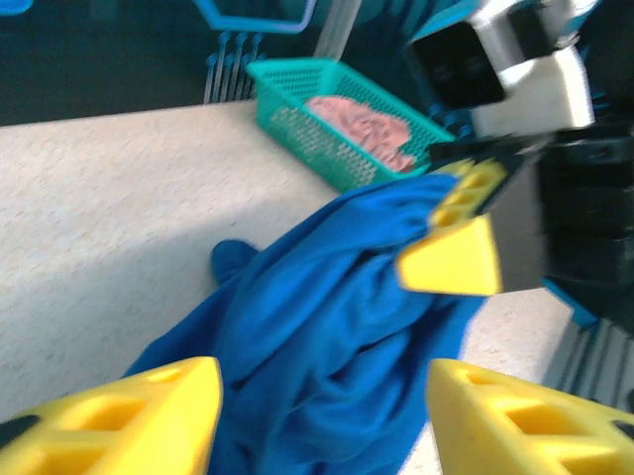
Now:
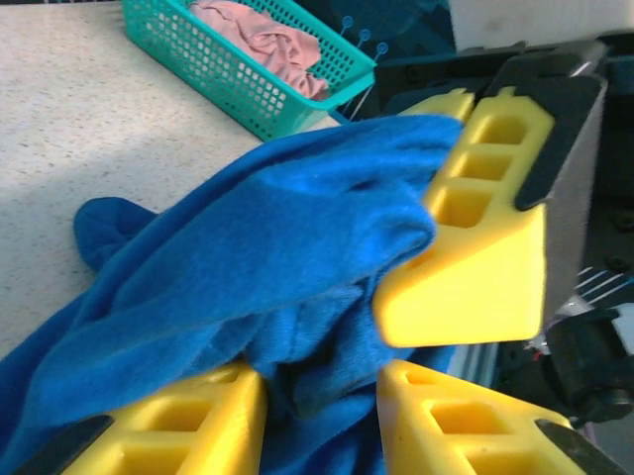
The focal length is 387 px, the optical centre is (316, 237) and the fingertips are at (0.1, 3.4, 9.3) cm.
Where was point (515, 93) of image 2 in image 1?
[494, 160]
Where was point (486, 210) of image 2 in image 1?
[457, 218]
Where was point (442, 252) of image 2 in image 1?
[432, 237]
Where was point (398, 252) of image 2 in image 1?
[410, 236]
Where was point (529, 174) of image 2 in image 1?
[485, 201]
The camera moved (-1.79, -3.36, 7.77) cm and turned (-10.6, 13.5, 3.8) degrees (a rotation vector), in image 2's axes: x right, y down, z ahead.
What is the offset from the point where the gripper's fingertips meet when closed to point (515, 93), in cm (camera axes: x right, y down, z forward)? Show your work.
In image 1: (494, 160)
Lens distortion: small
Without the rotation = (494, 160) rotated by (10.6, -13.5, -3.8) degrees = (392, 82)
Disparity in x = 392 - 515 = -123 px
Pixels from centre = 392 - 316 = 76 px
Depth = (focal length · move right - pixels from centre · move ahead) / disparity = (387 · (-1.79) - 76 · 7.77) / (-123) = (-692.73 - 590.52) / (-123) = -1283.25 / (-123) = 10.4 cm
Right of the camera = (x - centre x) · depth / focal length = (515 - 316) · 10.4 / 387 = 5.3 cm
Down from the camera = (y - centre y) · depth / focal length = (93 - 237) · 10.4 / 387 = -3.9 cm
From the fingertips = (right, down, depth) - fingertips = (5.3, -3.9, 10.4) - (0.1, 3.4, 9.3) = (5.2, -7.3, 1.1) cm
Would the fingertips close on that exact spot? no
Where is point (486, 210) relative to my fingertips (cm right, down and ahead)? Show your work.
In image 1: (457, 218)
Lens distortion: small
Without the rotation = (457, 218) rotated by (10.6, -13.5, -3.8) degrees = (359, 141)
Disparity in x = 359 - 486 = -127 px
Pixels from centre = 359 - 316 = 43 px
Depth = (focal length · move right - pixels from centre · move ahead) / disparity = (387 · (-1.79) - 43 · 7.77) / (-127) = (-692.73 - 334.11) / (-127) = -1026.84 / (-127) = 8.1 cm
Right of the camera = (x - centre x) · depth / focal length = (486 - 316) · 8.1 / 387 = 3.6 cm
Down from the camera = (y - centre y) · depth / focal length = (210 - 237) · 8.1 / 387 = -0.6 cm
From the fingertips = (right, down, depth) - fingertips = (3.6, -0.6, 8.1) - (0.1, 3.4, 9.3) = (3.5, -4.0, -1.2) cm
Would the fingertips close on that exact spot? no
